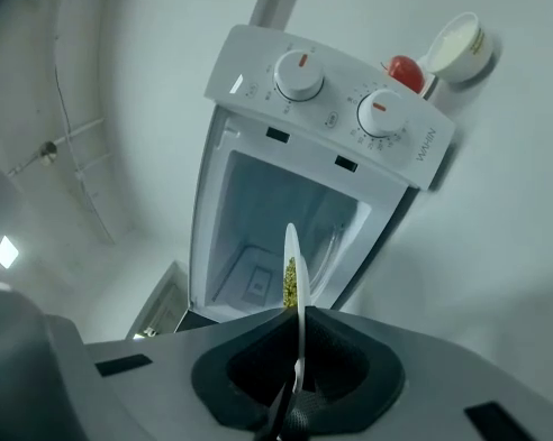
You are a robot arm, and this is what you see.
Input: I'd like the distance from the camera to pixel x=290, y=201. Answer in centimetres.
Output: approx. 46.1 cm
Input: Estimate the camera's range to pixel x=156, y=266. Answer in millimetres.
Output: approx. 2105 mm
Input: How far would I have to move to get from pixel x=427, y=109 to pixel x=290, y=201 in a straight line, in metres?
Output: approx. 0.374 m
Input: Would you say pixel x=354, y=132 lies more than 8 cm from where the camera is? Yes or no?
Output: yes
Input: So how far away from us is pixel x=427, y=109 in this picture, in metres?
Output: approx. 0.104 m
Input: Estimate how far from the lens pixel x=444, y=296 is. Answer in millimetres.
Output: approx. 91 mm
